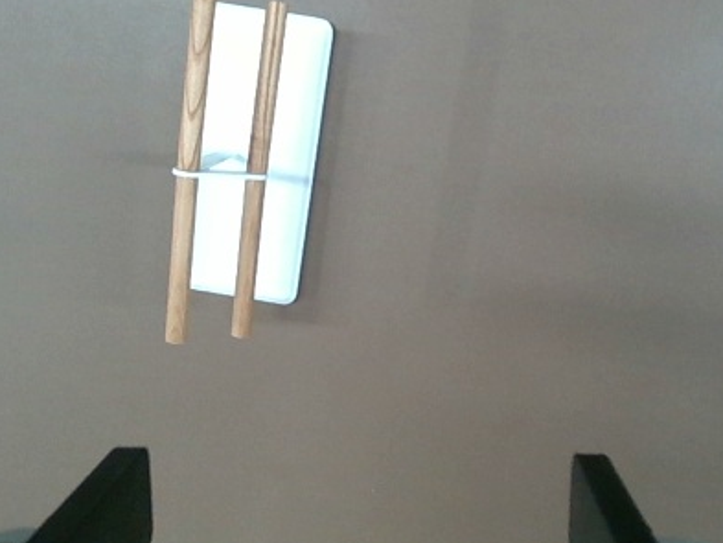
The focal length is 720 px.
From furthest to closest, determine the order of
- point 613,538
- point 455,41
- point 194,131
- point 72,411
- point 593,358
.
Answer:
1. point 72,411
2. point 593,358
3. point 455,41
4. point 194,131
5. point 613,538

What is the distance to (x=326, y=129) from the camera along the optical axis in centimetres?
58.7

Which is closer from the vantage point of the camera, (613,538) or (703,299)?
(613,538)

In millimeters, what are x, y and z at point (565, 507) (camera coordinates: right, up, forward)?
(186, -213, 649)

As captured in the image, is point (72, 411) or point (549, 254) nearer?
point (549, 254)

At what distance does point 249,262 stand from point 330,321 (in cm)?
13.1

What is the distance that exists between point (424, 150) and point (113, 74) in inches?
10.42

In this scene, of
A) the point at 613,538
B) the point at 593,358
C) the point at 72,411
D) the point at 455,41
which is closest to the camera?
the point at 613,538

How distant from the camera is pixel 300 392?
0.646 meters

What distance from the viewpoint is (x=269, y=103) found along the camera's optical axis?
486 millimetres

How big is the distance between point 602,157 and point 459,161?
118mm

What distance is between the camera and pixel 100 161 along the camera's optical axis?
0.611 m

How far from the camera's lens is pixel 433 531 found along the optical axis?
26.24 inches

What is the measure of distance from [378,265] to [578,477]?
46.9cm

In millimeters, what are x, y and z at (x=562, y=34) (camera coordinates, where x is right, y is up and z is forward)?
(161, 191, 552)

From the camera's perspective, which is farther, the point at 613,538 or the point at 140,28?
the point at 140,28

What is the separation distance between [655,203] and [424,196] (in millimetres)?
194

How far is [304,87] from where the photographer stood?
575mm

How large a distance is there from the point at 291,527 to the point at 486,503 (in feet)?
0.594

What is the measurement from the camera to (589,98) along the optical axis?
1.843ft

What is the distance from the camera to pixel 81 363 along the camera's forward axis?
2.156ft

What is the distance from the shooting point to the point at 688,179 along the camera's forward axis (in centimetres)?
57.0

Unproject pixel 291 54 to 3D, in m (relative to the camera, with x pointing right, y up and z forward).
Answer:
(-0.056, 0.176, 0.570)
